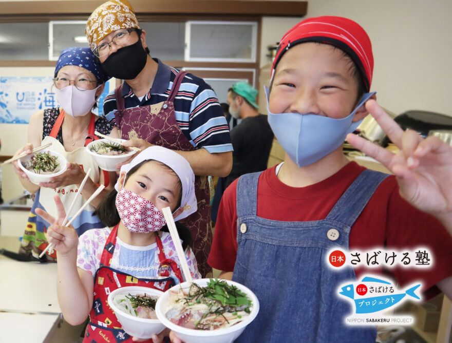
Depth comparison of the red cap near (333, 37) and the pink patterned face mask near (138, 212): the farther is the pink patterned face mask.
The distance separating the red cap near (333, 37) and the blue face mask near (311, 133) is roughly 160 mm.
